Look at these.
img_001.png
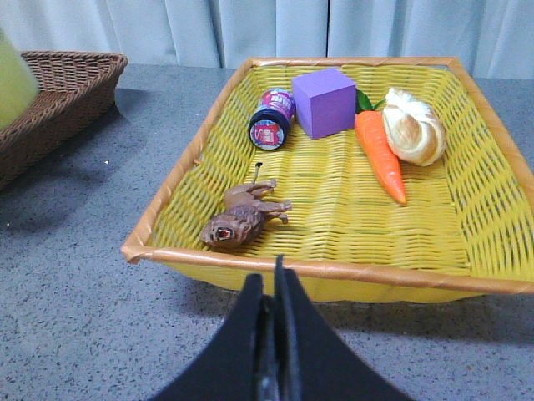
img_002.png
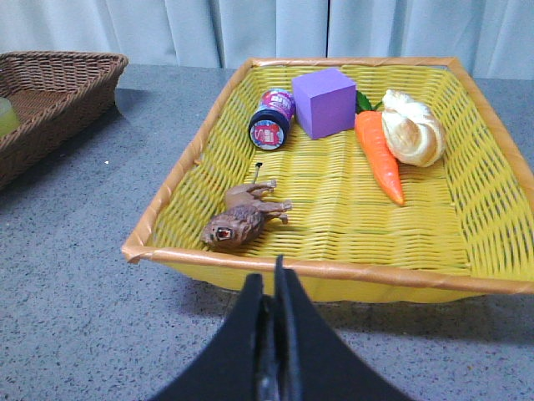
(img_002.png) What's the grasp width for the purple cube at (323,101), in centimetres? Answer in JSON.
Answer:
{"estimate_cm": 7.4}
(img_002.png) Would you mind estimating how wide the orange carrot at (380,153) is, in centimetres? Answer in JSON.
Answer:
{"estimate_cm": 2.7}
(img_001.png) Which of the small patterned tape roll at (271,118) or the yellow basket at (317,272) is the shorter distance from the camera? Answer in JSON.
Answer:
{"estimate": "yellow basket"}
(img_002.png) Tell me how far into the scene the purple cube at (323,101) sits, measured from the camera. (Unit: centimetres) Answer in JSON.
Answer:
{"estimate_cm": 48.0}
